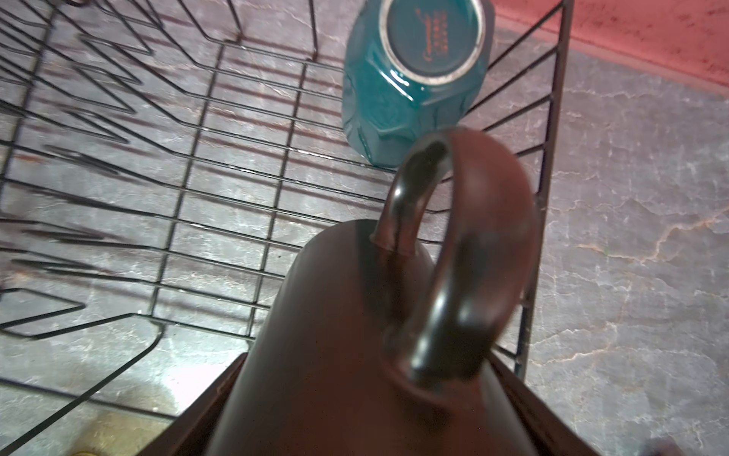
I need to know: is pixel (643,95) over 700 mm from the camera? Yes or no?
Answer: no
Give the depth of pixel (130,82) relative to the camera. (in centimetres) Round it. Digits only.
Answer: 24
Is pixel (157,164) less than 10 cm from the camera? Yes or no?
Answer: no
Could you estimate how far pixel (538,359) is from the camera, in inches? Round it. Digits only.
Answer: 9
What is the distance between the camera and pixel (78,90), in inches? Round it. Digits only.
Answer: 9
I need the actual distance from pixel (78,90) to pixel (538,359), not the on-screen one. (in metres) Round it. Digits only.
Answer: 0.49
